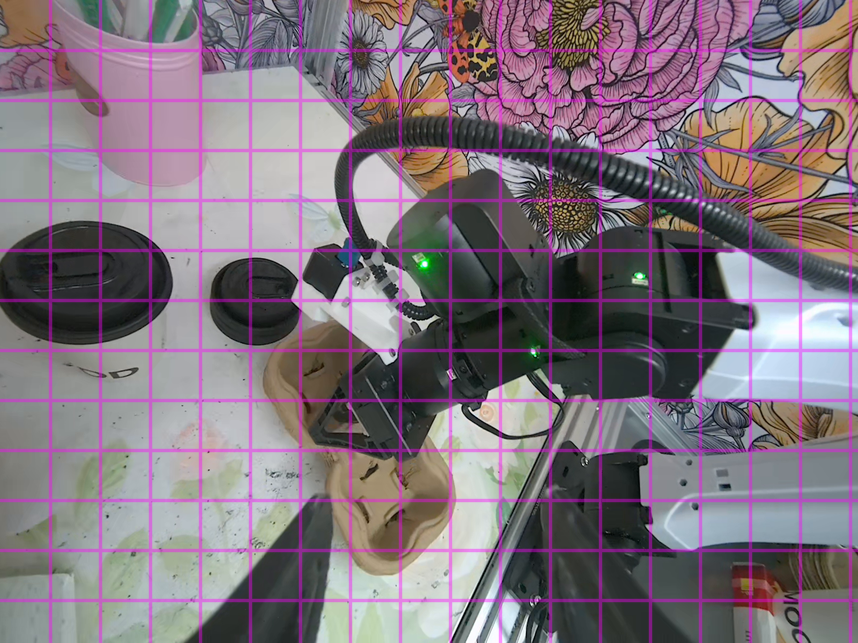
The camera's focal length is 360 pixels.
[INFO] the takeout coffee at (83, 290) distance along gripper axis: 155 mm
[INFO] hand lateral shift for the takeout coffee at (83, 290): 228 mm to the left
